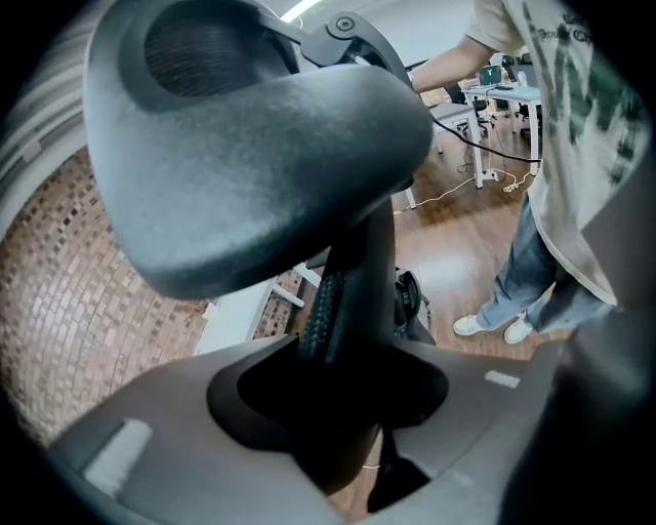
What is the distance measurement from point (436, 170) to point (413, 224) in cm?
95.7

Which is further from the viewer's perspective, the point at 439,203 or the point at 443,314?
the point at 439,203

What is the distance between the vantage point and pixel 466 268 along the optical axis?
2.719ft

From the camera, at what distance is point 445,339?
70.0cm

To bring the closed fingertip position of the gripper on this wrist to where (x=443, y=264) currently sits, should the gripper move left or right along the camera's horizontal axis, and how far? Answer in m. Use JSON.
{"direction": "right", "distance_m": 0.810}

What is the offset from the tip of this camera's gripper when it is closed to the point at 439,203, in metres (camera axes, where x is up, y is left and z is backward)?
(0.589, -1.056, -1.139)

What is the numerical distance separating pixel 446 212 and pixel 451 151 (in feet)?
4.405

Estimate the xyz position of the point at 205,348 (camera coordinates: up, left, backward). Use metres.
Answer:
(-0.531, 0.731, -0.702)

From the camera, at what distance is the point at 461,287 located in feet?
2.597

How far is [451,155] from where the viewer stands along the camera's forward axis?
150.8 centimetres

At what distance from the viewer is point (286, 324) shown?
4.582 ft

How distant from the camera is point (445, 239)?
103.8cm

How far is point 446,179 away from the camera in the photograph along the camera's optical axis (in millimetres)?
1348

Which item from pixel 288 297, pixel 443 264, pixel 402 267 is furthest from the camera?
pixel 288 297

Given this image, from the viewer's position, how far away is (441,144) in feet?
5.841

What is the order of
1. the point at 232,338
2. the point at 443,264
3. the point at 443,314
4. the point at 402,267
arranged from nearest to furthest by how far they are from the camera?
the point at 232,338
the point at 443,314
the point at 443,264
the point at 402,267

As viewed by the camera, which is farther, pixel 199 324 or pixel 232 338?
pixel 199 324

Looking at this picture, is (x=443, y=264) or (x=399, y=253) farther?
(x=399, y=253)

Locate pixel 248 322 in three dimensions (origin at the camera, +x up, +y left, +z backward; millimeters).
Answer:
(-285, 358, -622)

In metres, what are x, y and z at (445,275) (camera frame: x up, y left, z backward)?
(-0.109, -0.797, -0.903)

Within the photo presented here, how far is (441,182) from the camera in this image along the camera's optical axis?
1378mm

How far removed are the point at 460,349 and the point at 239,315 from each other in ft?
3.931

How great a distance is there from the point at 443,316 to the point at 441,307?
61 millimetres

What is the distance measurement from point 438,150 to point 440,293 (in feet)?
7.257

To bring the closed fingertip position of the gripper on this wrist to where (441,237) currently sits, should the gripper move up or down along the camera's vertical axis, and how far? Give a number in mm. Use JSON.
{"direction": "up", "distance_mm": 229}

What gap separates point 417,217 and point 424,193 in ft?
1.288

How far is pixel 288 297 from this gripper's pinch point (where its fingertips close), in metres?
1.445
